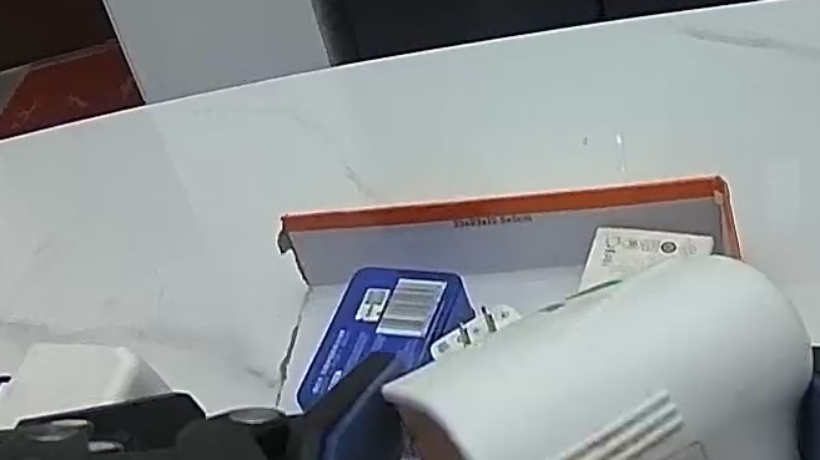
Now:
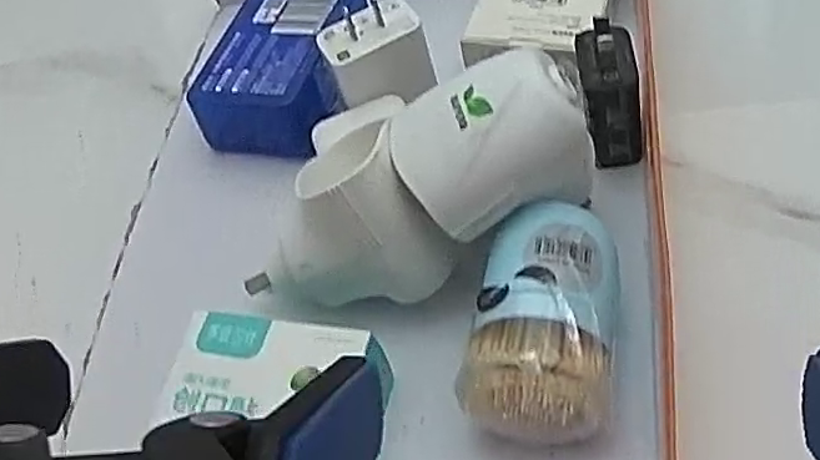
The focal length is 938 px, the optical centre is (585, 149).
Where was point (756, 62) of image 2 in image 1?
out of view
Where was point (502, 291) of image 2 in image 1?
out of view
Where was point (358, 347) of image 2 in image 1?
out of view
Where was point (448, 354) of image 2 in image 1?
out of view
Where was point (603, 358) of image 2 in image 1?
out of view
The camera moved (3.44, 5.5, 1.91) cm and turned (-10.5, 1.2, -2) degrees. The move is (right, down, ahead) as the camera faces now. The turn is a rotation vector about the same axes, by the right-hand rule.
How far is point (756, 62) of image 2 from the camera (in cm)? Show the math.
Match in image 1: out of view, so can't triangulate
Depth by eye: about 41.4 cm
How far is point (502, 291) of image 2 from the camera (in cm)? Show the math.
Match in image 1: out of view, so can't triangulate
Depth by eye: about 28.8 cm
